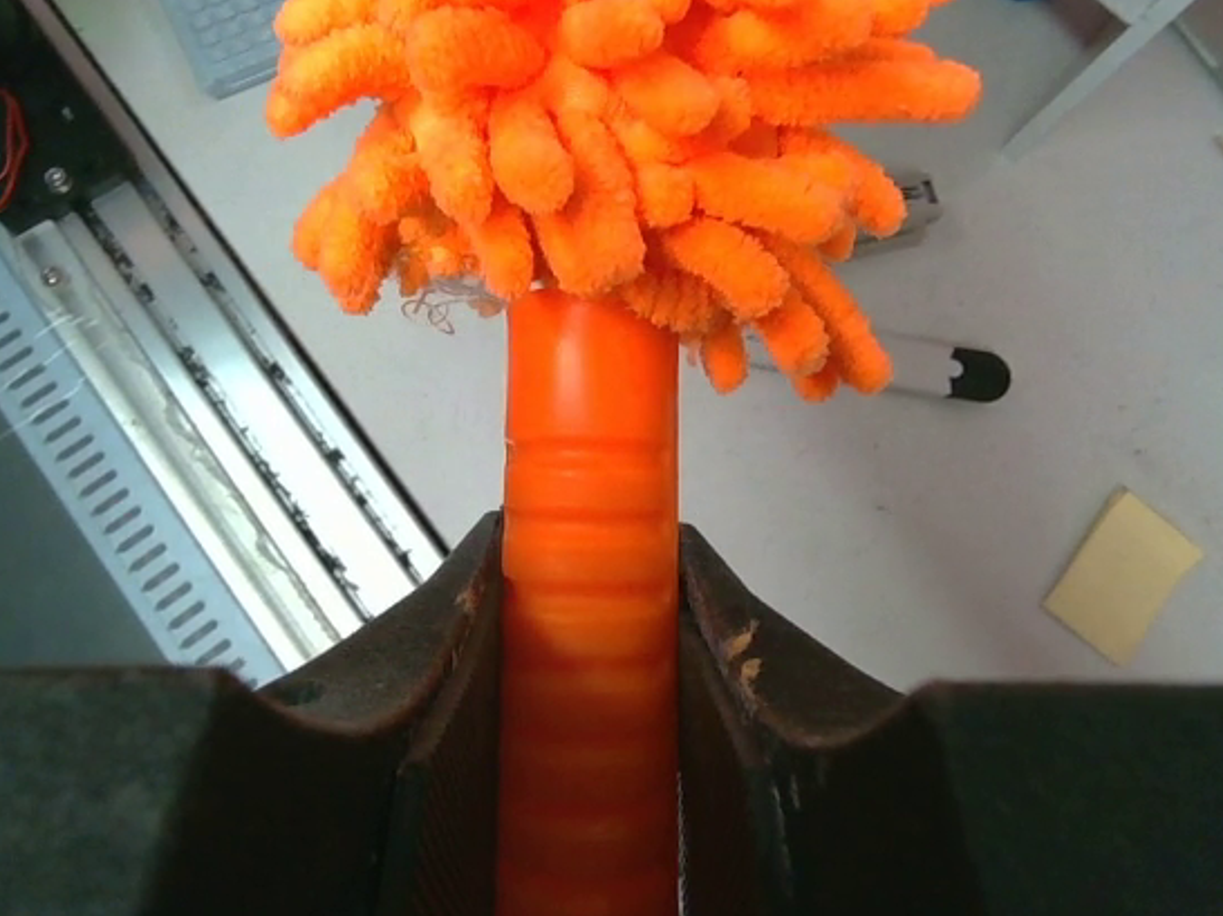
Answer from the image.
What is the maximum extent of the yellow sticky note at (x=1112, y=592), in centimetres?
7.7
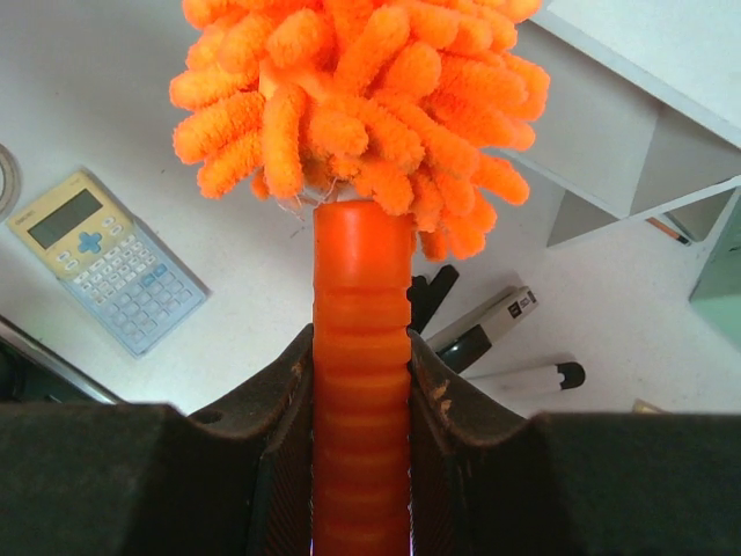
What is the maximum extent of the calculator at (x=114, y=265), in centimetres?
16.1
